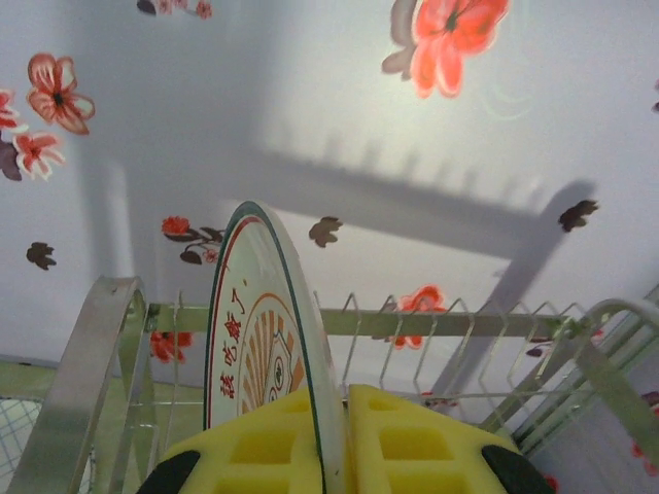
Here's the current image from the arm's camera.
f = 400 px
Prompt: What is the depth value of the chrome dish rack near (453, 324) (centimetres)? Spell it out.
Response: thirty-four centimetres

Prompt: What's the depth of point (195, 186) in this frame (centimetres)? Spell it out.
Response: forty-one centimetres

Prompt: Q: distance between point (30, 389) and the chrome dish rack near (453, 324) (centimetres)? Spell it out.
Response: fifty-eight centimetres

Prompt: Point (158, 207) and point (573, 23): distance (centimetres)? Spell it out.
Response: forty-two centimetres

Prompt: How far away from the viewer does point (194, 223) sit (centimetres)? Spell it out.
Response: forty-four centimetres

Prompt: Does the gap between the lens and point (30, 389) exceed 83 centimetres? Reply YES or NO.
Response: NO

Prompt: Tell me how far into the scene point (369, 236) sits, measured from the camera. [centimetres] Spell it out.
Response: forty-five centimetres

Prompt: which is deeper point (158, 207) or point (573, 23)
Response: point (158, 207)

